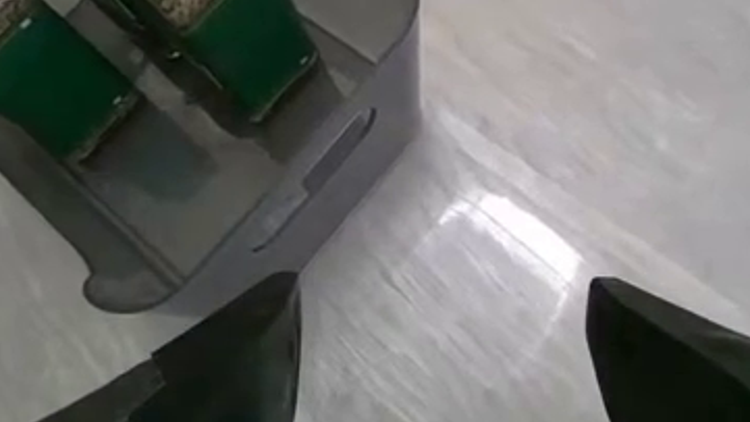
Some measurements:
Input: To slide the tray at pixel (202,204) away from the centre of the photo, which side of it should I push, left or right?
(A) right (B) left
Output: A
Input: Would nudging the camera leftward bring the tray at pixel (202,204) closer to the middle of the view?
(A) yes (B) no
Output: A
